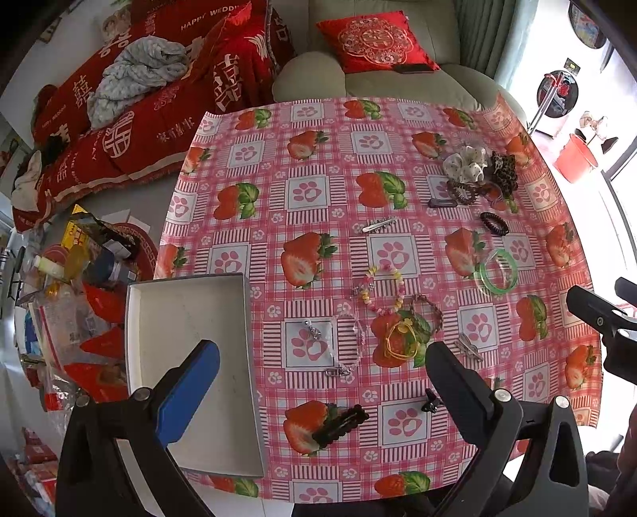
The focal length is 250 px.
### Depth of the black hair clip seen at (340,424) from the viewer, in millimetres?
285

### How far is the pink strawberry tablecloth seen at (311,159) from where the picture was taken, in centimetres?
42.9

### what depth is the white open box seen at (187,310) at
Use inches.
13.3

